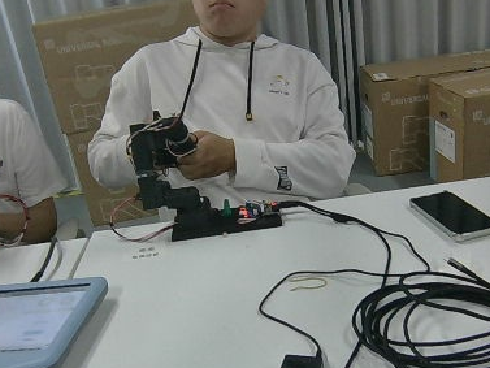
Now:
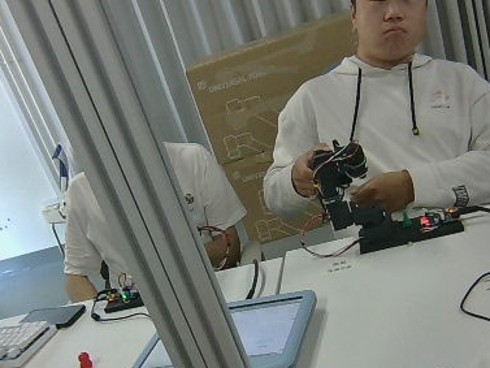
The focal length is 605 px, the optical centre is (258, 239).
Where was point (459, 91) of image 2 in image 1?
[300, 79]
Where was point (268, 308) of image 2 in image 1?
[49, 295]
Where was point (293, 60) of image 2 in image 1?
[152, 32]
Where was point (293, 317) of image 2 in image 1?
[72, 307]
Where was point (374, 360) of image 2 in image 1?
[154, 363]
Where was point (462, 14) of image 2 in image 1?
[328, 14]
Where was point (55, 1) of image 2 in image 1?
out of view
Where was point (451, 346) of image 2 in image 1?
[239, 351]
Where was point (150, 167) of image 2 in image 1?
out of view
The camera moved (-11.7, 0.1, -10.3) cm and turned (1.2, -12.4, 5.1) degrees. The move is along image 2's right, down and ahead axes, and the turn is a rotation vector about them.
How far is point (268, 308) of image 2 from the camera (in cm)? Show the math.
In image 1: (49, 295)
Lens distortion: small
Corrected for the turn = (49, 295) rotated by (-1.2, 12.4, -5.1) degrees = (193, 317)
Parallax in x = 193 − 268 = -75 px
Pixels from centre = 193 − 258 = -65 px
Depth = (focal length × move right − pixels from centre × move ahead) ÷ parallax = (605 × (-11.7) − (-65) × (-10.3)) ÷ (-75) = (-7078.5 − 669.5) ÷ (-75) = -7748 ÷ (-75) = 103.3 cm
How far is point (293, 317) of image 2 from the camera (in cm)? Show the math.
In image 1: (72, 307)
Lens distortion: small
Corrected for the turn = (72, 307) rotated by (-1.2, 12.4, -5.1) degrees = (215, 327)
Parallax in x = 215 − 293 = -78 px
Pixels from centre = 215 − 258 = -43 px
Depth = (focal length × move right − pixels from centre × move ahead) ÷ parallax = (605 × (-11.7) − (-43) × (-10.3)) ÷ (-78) = (-7078.5 − 442.9) ÷ (-78) = -7521.4 ÷ (-78) = 96.4 cm
